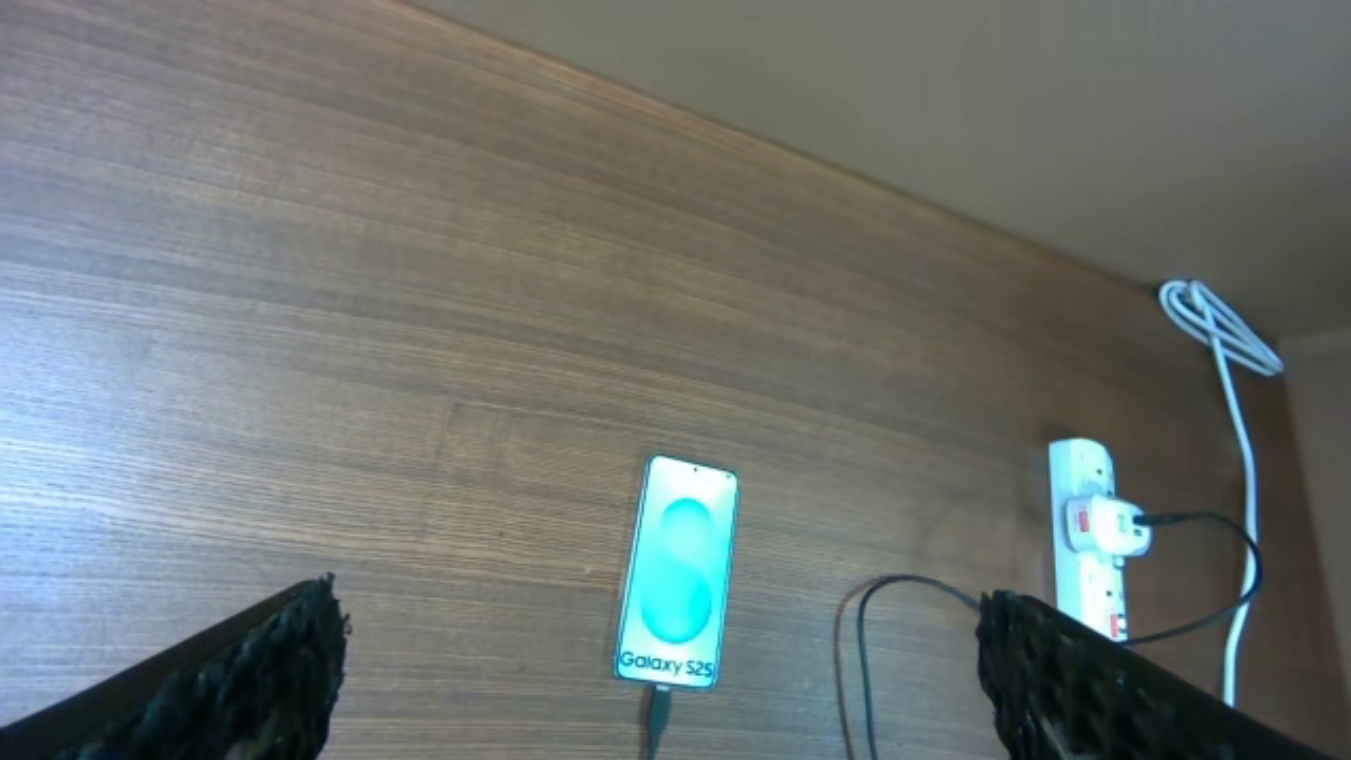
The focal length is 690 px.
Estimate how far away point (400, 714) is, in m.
0.379
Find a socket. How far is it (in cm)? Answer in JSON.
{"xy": [1090, 579], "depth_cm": 58.6}
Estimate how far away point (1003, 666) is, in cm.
9.5
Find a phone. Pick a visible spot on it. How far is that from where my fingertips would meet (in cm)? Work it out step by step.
Where the fingertips would meet: pixel (670, 623), depth ≈ 9.5 cm
Phone: pixel (672, 615), depth ≈ 45.0 cm
Ahead = object depth − fingertip depth = 45.0 − 9.5 = 35.5 cm
Right of the fingertips ≈ -0.2 cm
Down from the fingertips ≈ 12.0 cm
Straight-line distance = √(ahead² + right² + down²) = √(35.5² + (-0.2)² + 12.0²) = 37.5 cm
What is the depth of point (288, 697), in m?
0.083
